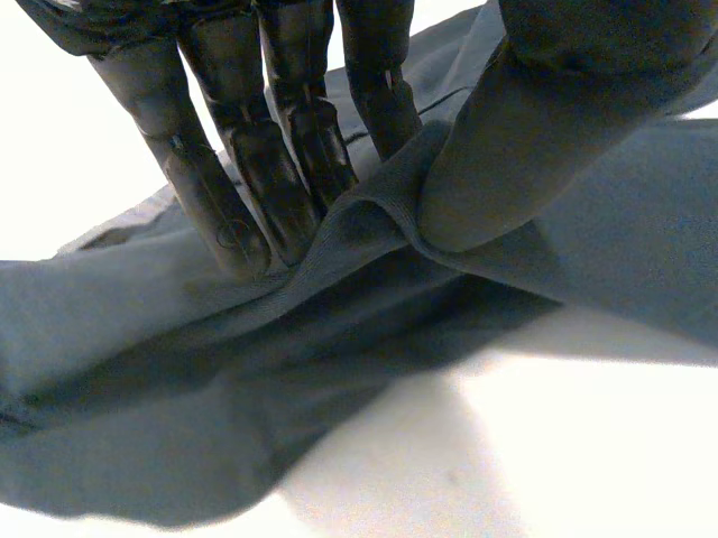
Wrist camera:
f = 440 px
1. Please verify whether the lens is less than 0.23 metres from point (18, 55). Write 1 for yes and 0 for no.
0
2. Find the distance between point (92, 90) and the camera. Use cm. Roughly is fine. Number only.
53
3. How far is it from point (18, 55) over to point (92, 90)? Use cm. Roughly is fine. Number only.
7
